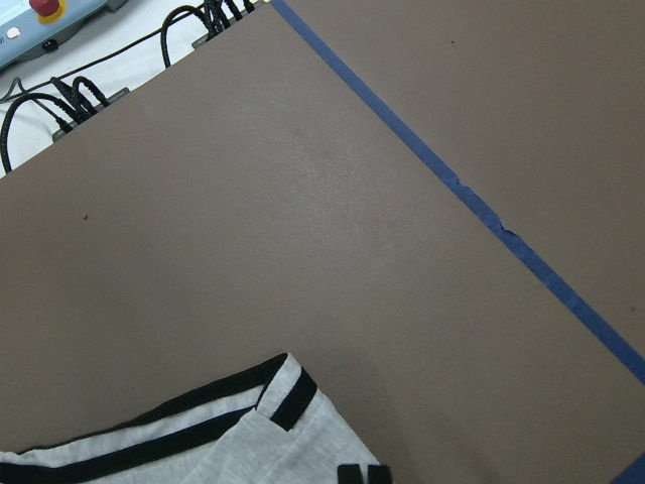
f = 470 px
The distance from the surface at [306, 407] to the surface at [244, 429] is 4 centimetres.
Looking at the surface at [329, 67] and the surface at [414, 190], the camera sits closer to the surface at [414, 190].
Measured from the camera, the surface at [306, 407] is 25 centimetres away.
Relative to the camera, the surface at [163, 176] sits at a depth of 34 centimetres.
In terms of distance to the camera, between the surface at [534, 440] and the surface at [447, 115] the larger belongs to the surface at [447, 115].
